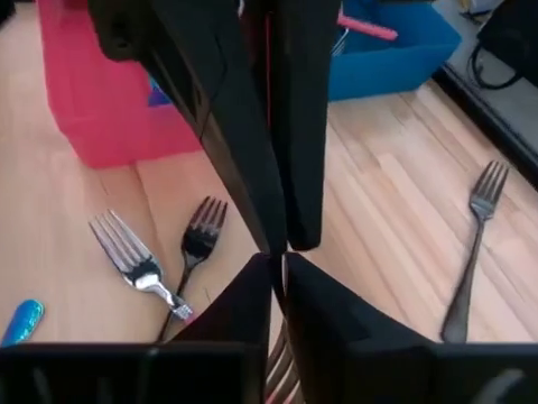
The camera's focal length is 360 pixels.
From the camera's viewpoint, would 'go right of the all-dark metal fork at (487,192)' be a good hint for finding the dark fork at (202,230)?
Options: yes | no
no
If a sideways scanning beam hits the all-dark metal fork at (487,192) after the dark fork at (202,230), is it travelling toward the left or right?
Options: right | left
right
